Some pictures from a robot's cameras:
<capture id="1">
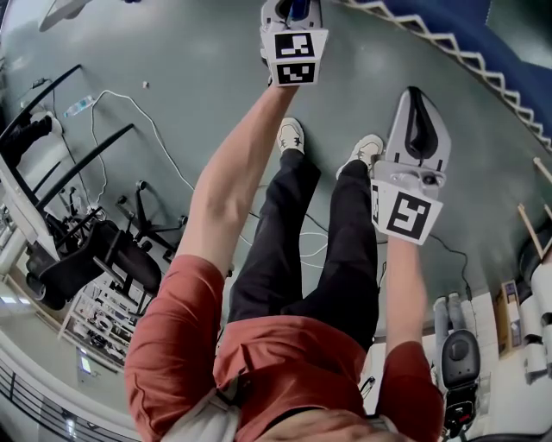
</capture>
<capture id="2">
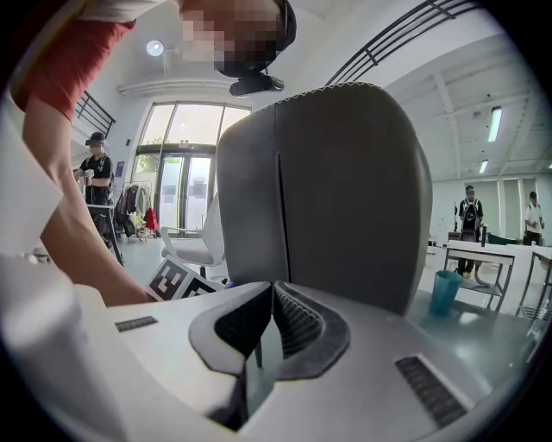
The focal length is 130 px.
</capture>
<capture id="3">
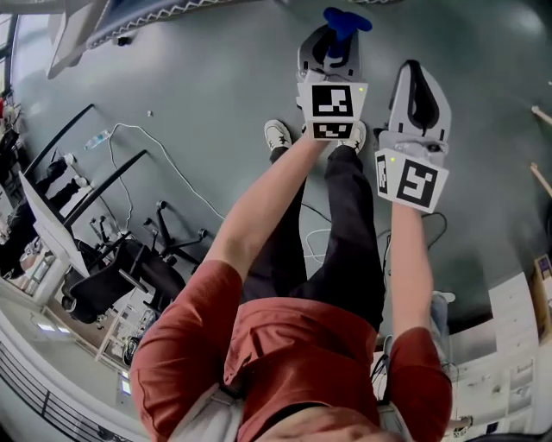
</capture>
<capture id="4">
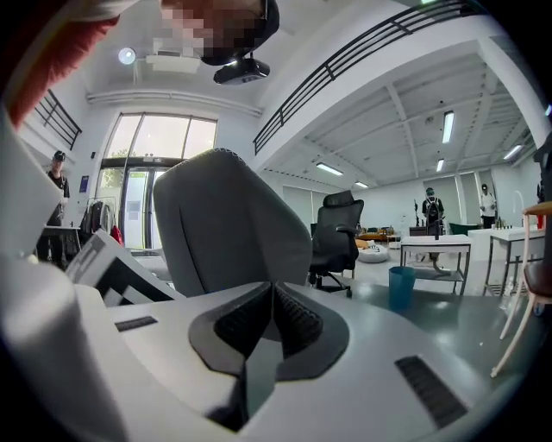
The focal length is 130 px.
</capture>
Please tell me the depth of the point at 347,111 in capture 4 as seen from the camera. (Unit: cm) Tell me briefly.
That's 178.1 cm.
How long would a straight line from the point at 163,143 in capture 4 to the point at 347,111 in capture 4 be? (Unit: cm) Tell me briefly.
It comes to 493.9 cm.
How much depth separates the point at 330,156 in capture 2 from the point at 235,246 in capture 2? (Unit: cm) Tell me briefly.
Something like 12.5 cm.
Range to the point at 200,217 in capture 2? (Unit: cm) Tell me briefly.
358.4 cm from the camera.
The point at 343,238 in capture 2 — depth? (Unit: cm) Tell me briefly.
Close to 14.3 cm.
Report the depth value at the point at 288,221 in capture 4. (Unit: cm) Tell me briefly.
Looks like 21.5 cm.
